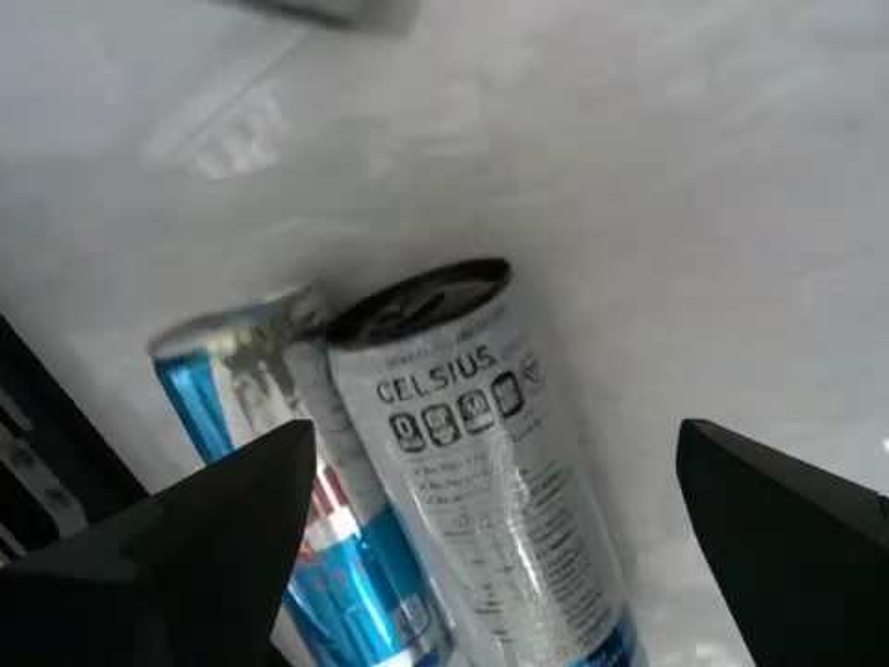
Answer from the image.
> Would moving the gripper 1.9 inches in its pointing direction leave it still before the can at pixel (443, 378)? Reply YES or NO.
NO
